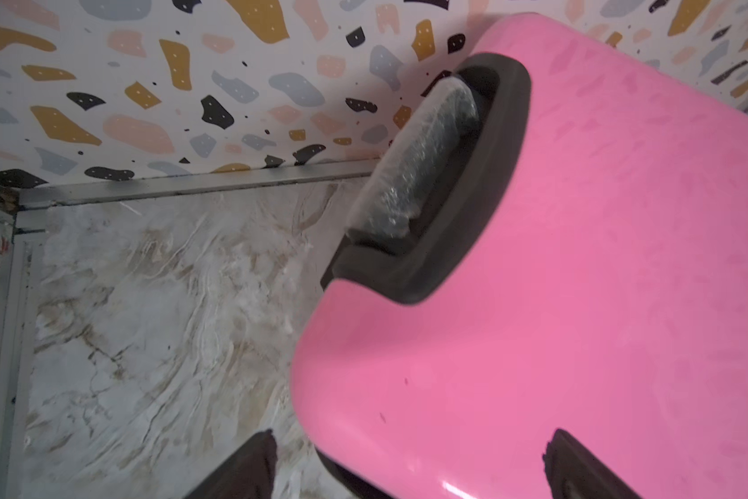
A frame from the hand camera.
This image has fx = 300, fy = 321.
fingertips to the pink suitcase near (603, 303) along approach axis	0.087 m
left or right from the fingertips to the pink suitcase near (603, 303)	right
